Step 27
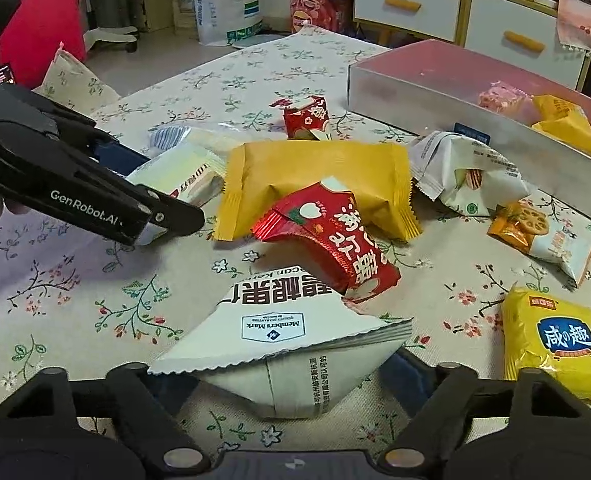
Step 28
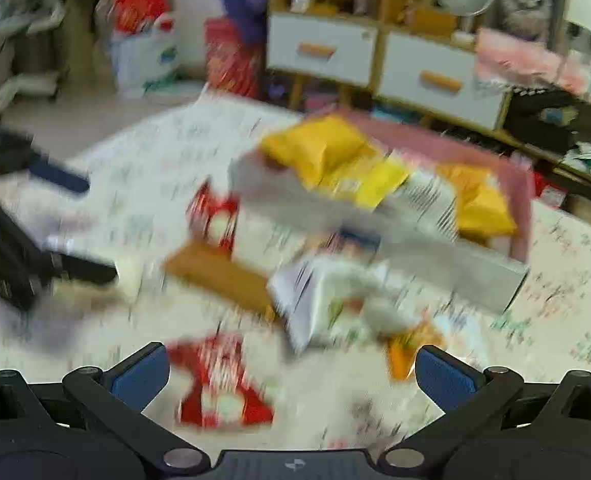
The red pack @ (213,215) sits 0.284 meters from the camera.
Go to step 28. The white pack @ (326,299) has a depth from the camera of 0.206 meters.
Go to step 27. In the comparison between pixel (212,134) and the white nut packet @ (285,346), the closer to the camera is the white nut packet @ (285,346).
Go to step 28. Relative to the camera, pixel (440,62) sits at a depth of 0.921 meters.
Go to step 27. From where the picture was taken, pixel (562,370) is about 0.128 meters away.
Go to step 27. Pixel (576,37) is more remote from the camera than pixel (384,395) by 0.549 meters.
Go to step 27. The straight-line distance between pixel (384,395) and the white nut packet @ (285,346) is 0.069 meters.
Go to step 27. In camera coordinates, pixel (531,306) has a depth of 0.157 meters.
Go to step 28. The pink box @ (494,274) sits 0.237 meters from the camera.
